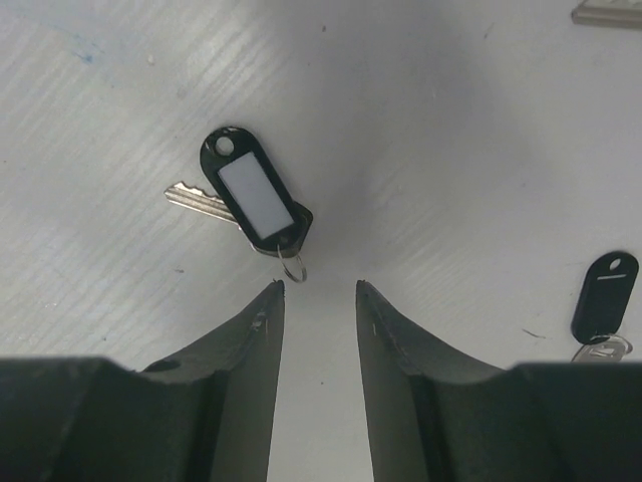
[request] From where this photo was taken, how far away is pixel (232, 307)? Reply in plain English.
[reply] Maybe 0.165 meters.
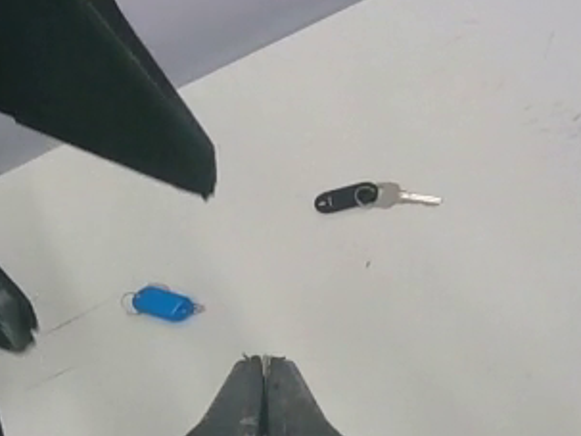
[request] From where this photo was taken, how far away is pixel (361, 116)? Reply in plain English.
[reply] Maybe 0.633 meters.
